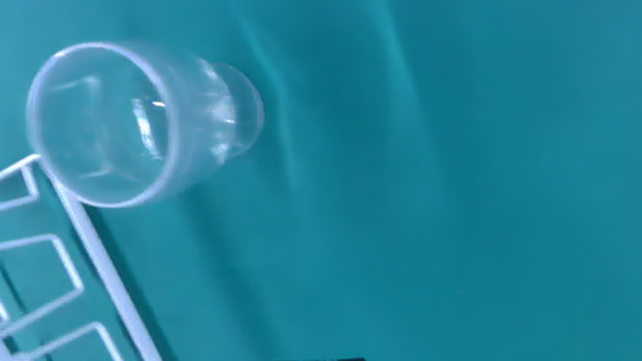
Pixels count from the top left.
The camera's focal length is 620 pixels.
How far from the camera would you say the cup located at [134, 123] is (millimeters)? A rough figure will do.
The estimated depth of the cup located at [134, 123] from the camera is 445 mm.
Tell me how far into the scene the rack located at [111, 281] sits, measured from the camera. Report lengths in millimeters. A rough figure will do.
The rack located at [111, 281] lies at roughly 467 mm from the camera.
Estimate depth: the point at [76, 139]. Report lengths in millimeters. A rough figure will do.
From the lens, the point at [76, 139] is about 347 mm away.
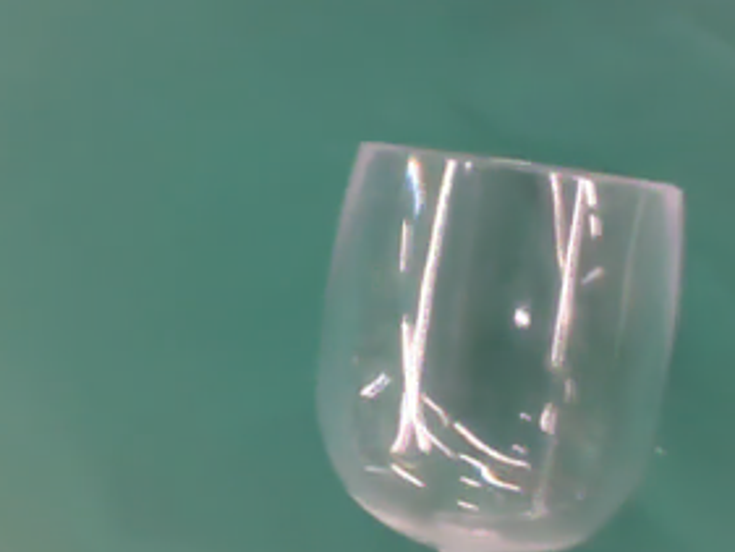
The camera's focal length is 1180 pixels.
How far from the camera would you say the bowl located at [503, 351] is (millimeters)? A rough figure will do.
The estimated depth of the bowl located at [503, 351] from the camera is 327 mm.
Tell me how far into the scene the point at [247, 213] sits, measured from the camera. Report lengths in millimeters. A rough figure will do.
The point at [247, 213] lies at roughly 345 mm from the camera.
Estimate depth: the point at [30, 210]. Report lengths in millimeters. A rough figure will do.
From the lens, the point at [30, 210] is about 355 mm away.
